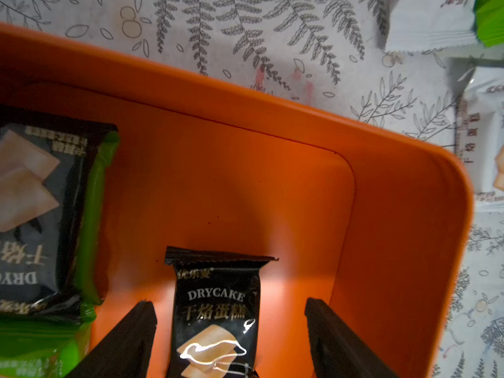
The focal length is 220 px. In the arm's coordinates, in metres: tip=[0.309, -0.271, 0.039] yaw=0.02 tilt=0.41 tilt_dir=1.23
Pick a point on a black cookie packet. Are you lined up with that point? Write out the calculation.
Black cookie packet: at (215, 325)
Spot straight below the gripper: (223, 297)
Gap right in the image ≈ -0.004 m
Gap up in the image ≈ -0.014 m
Image right, in the arm's axes = (cos(yaw), sin(yaw)) = (cos(0.02), sin(0.02)) = (1.000, 0.020)
Image up, in the arm's axes = (-sin(yaw), cos(yaw)) = (-0.020, 1.000)
Move = gap right × image right + gap up × image up = -0.004 × (1.000, 0.020) + (-0.014) × (-0.020, 1.000) = (-0.004, -0.014) m
New position = tip + move = (0.309, -0.271) + (-0.004, -0.014) = (0.305, -0.285) m
Length of the move = √((-0.004)² + (-0.014)²) = 0.015 m
Lined up (within 0.02 m)? 0.015 < 0.02, so yes
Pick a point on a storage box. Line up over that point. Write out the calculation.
Storage box: at (398, 226)
Spot straight below the gripper: (223, 297)
Gap right in the image ≈ 0.073 m
Gap up in the image ≈ 0.035 m
Image right, in the arm's axes = (cos(yaw), sin(yaw)) = (cos(0.02), sin(0.02)) = (1.000, 0.020)
Image up, in the arm's axes = (-sin(yaw), cos(yaw)) = (-0.020, 1.000)
Move = gap right × image right + gap up × image up = 0.073 × (1.000, 0.020) + 0.035 × (-0.020, 1.000) = (0.072, 0.036) m
New position = tip + move = (0.309, -0.271) + (0.072, 0.036) = (0.381, -0.235) m
Length of the move = √(0.072² + 0.036²) = 0.080 m
Lined up already (within 0.02 m)? 0.080 ≥ 0.02, so no
